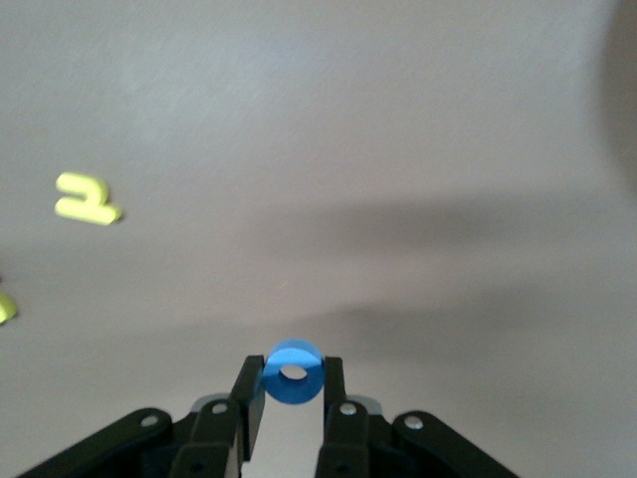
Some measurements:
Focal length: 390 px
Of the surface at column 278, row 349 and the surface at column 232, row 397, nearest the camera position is the surface at column 232, row 397.
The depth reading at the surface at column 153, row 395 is 10.2 inches.
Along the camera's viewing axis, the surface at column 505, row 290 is 9.3 inches out.
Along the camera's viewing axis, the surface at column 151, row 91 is 8.3 inches out.
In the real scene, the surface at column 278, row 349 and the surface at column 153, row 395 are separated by 6.2 inches, point to point.
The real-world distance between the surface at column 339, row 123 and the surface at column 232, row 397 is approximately 6.0 inches.
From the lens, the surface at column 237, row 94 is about 8.3 inches away.
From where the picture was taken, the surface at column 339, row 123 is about 8.4 inches away.
